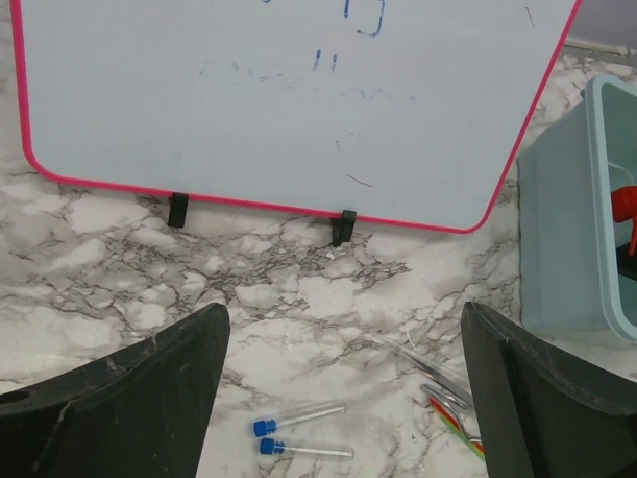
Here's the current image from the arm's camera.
If the gripper sweeps from the far left of the camera view to the far right, does it pass the red nozzle before or after passing its current position?
a. after
b. before
=> a
Would cropping away the left half of this picture keep the red nozzle in view?
a. no
b. yes
=> b
